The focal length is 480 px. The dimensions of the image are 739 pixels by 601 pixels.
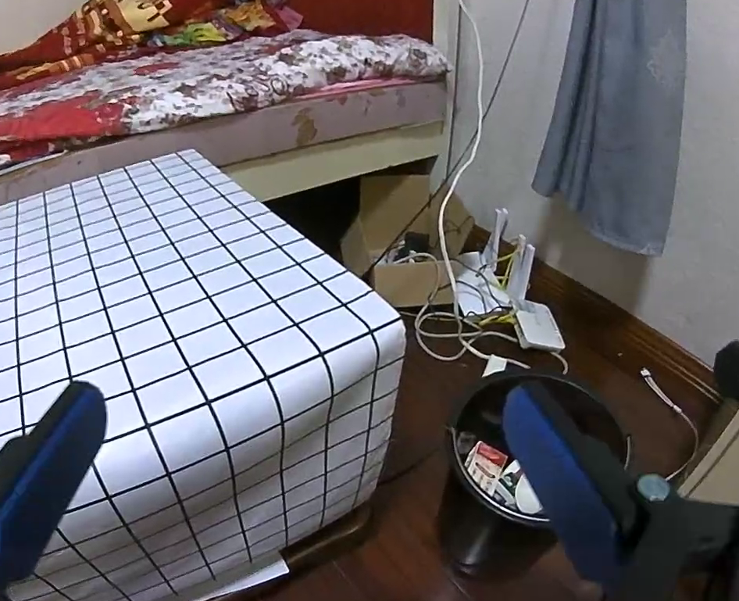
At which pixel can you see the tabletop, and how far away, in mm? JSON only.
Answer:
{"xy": [78, 311], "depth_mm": 381}

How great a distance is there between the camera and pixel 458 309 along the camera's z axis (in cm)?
109.7

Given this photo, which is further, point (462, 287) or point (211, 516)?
point (462, 287)

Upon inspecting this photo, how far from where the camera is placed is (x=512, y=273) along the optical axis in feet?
3.582

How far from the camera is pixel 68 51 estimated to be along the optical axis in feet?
4.072

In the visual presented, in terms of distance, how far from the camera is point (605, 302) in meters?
1.032

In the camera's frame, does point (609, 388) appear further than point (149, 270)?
Yes

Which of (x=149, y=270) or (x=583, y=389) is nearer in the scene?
(x=149, y=270)

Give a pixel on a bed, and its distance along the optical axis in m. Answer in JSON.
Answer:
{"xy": [158, 100], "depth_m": 0.729}

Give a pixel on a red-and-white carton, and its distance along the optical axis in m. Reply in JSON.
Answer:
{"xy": [485, 458], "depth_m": 0.649}

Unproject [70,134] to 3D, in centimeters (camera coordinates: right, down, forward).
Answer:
(-48.3, -26.6, 63.7)

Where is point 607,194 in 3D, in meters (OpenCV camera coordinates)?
(0.427, -0.172, 0.761)

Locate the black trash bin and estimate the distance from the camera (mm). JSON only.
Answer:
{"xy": [477, 530], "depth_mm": 529}

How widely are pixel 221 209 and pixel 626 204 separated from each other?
65.6 centimetres

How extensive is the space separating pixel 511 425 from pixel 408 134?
1.102 meters

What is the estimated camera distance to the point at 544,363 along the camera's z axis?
976 millimetres

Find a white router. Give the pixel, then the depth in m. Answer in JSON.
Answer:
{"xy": [537, 323], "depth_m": 1.022}

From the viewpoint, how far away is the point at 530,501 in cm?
58.1

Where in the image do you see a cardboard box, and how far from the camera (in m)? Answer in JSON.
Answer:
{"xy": [402, 273], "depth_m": 1.063}

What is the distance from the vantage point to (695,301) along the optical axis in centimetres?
84.4

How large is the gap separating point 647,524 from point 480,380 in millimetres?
554

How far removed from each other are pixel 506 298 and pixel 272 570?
792 mm

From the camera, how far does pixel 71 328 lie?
36.3 cm
